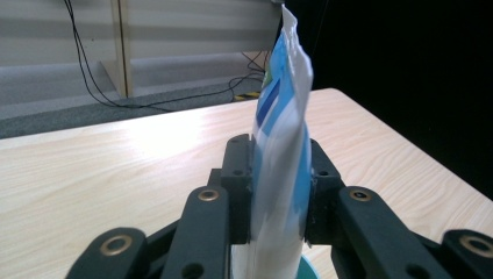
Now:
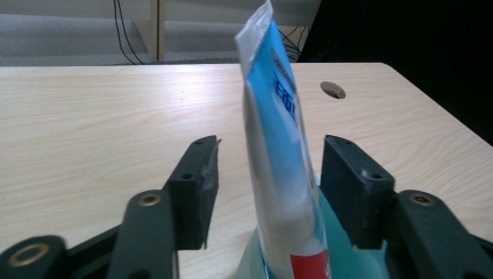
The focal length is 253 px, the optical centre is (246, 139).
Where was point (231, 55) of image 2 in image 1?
[201, 83]
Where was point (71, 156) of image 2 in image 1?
[38, 227]
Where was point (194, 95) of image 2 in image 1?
[156, 147]
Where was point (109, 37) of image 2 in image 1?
[76, 79]
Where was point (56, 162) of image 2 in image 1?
[22, 235]
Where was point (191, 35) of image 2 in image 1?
[159, 68]
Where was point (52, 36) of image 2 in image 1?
[14, 84]
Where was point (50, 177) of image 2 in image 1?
[16, 252]
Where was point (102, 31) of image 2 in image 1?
[68, 74]
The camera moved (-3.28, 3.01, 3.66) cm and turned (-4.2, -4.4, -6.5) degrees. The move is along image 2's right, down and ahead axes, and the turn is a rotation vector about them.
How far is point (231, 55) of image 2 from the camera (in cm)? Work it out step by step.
In image 1: (201, 83)
Lens distortion: small
Without the rotation = (201, 83) rotated by (4.2, 4.4, 6.5) degrees = (228, 60)
Shift in y = 60 − 55 = 5 px, too small to triangulate
Depth ≈ 170.9 cm
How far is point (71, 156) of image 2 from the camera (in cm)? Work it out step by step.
In image 1: (38, 227)
Lens distortion: small
Without the rotation = (38, 227) rotated by (4.2, 4.4, 6.5) degrees = (65, 181)
Shift in y = 181 − 156 = 25 px
Pixels from centre = 181 − 139 = 42 px
Depth = (focal length × move down − pixels from centre × move ahead) / shift = (253 × 3.01 − 42 × 3.66) / 25 = (761.53 − 153.72) / 25 = 607.81 / 25 = 24.3 cm
